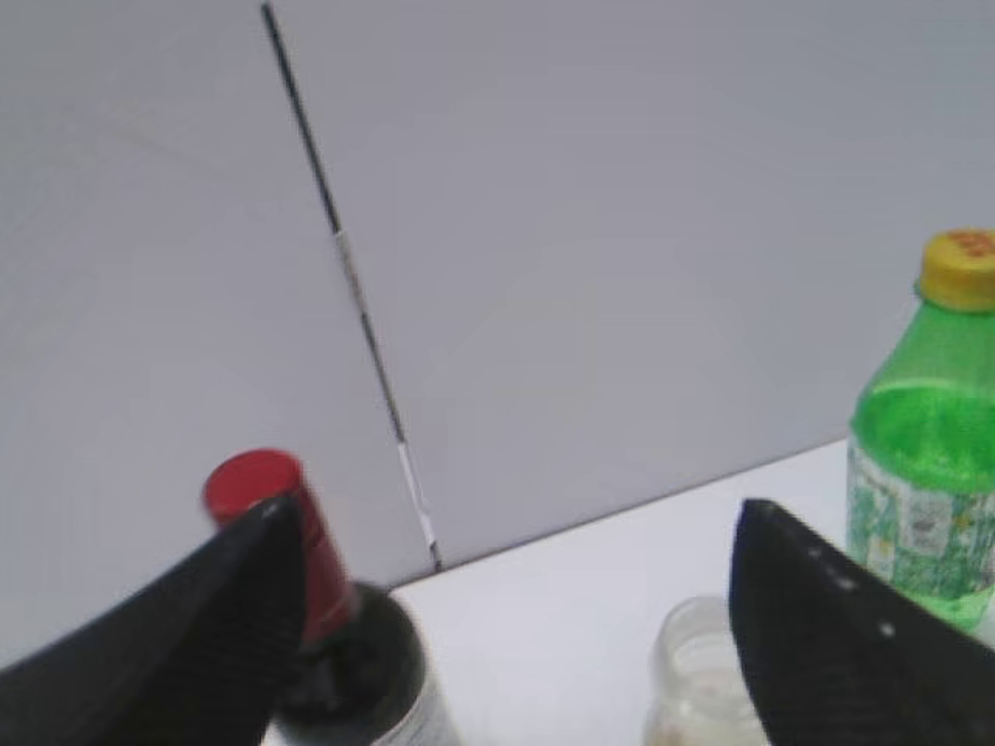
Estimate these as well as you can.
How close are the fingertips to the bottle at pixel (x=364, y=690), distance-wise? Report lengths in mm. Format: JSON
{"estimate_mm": 153}
